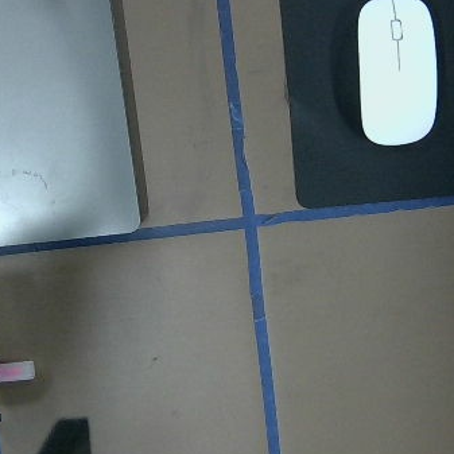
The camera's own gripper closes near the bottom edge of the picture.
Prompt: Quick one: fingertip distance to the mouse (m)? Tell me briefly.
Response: Around 0.372 metres to the mouse.

